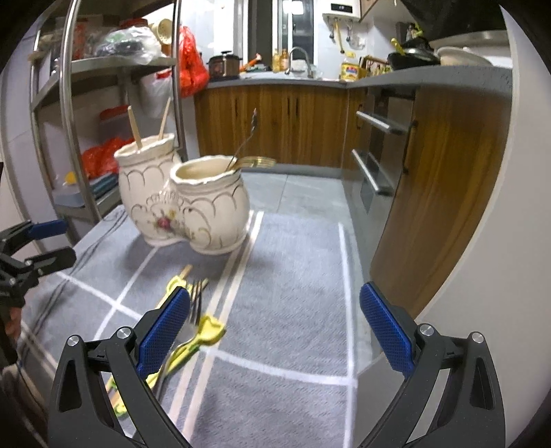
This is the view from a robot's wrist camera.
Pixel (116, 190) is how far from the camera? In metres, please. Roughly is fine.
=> 0.52 metres.
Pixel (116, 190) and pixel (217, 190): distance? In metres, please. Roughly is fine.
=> 0.56 metres.
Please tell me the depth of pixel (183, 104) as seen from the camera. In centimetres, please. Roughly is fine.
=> 132 centimetres.
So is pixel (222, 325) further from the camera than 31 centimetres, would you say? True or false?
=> False.
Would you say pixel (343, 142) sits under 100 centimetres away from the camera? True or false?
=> False.
